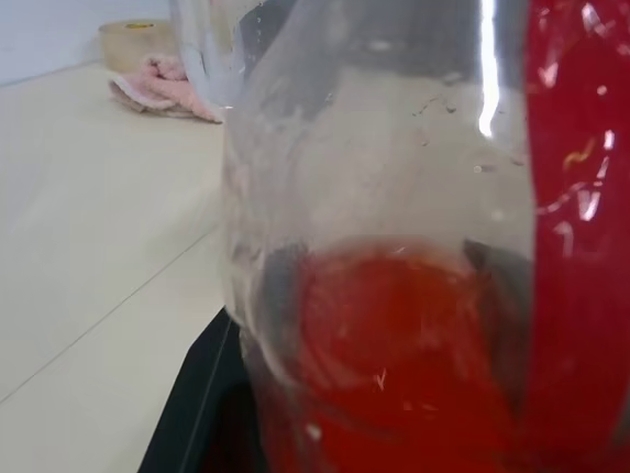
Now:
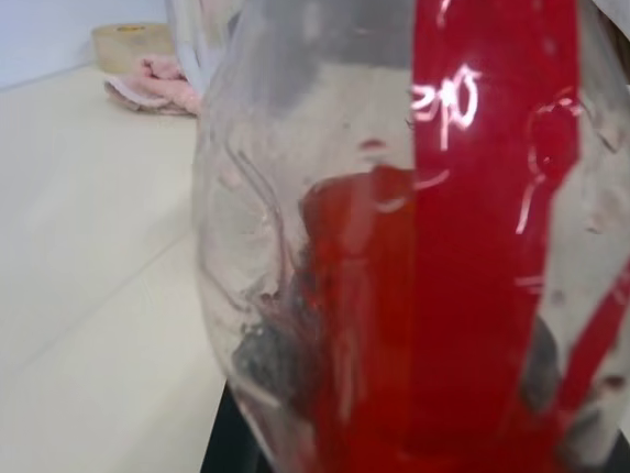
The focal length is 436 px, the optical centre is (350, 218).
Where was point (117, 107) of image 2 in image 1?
[121, 107]
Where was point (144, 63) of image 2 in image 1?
[151, 62]
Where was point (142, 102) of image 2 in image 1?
[147, 104]
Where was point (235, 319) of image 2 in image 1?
hidden
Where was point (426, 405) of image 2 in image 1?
on the gripper
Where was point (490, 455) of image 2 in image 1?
on the gripper
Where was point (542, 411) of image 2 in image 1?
on the gripper
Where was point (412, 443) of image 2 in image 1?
on the gripper
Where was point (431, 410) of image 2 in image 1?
on the gripper
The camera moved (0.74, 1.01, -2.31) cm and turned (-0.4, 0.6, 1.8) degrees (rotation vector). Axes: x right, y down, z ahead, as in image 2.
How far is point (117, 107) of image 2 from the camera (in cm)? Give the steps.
Same point in image 1: (121, 107)
Lens distortion: small
With the camera's turn undone = (121, 107) rotated by (0.4, -0.6, -1.8) degrees = (111, 110)
Shift in x = 111 - 117 = -6 px, too small to triangulate
Estimated depth: about 47.4 cm
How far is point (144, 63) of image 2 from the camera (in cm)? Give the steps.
Same point in image 1: (151, 62)
Lens distortion: small
With the camera's turn undone = (151, 62) rotated by (0.4, -0.6, -1.8) degrees = (140, 64)
Shift in x = 140 - 144 = -4 px, too small to triangulate
Estimated depth: about 51.0 cm
